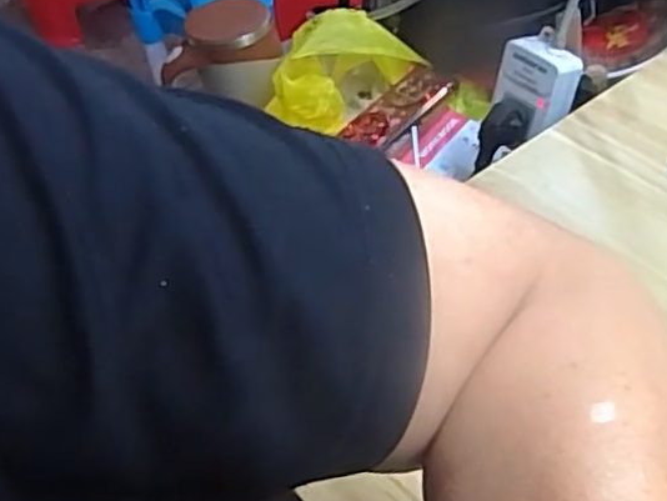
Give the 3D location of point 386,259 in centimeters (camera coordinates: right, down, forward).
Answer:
(1.4, 0.2, 19.4)

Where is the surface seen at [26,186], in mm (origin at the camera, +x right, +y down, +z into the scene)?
(-55, -11, 155)

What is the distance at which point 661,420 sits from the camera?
18.2 centimetres

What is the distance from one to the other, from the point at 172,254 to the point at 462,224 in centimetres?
8.1

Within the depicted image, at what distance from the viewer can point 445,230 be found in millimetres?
207

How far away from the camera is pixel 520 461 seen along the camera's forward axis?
18.2 centimetres

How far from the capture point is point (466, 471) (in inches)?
7.64

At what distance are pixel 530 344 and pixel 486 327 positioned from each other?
0.012 meters

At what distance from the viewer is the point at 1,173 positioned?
6.00 inches

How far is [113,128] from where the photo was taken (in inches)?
6.60

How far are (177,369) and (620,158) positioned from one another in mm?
440

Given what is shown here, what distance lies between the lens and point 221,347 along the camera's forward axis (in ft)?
0.576

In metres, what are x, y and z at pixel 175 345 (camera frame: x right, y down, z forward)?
(-0.032, 0.020, 0.172)

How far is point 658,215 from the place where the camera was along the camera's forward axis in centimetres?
49.0

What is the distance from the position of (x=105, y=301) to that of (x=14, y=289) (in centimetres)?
1.6

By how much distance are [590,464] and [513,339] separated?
1.61 inches

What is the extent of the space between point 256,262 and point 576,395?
0.275ft

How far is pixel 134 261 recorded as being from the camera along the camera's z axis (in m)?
0.165
